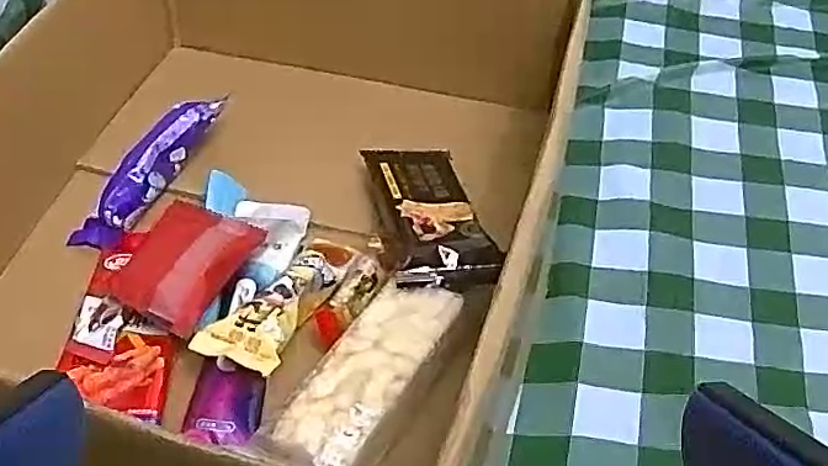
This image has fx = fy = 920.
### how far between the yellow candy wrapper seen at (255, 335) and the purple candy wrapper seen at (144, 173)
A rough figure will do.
Approx. 15 cm

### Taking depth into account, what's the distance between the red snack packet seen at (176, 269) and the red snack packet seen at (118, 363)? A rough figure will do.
Approx. 5 cm

